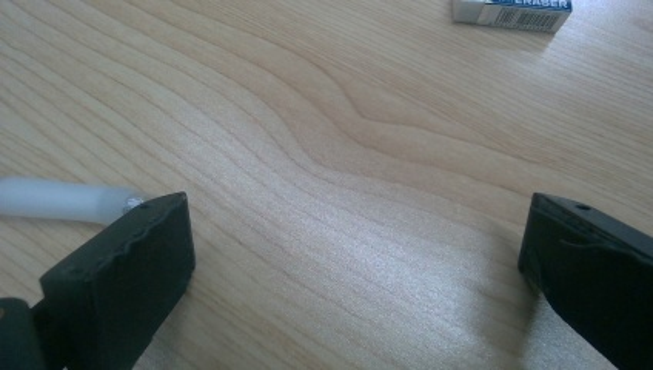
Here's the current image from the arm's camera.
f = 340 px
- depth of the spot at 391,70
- 130 mm
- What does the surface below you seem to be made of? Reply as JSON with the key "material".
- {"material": "wood"}
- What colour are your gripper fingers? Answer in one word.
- Black
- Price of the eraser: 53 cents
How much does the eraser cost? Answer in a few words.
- 53 cents
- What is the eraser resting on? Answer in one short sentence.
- The eraser is resting on a table-like surface with a wood grain.
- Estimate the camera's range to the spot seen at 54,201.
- 96 mm
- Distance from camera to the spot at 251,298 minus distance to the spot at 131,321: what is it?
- 31 mm
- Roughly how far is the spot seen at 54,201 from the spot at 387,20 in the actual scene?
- 137 mm
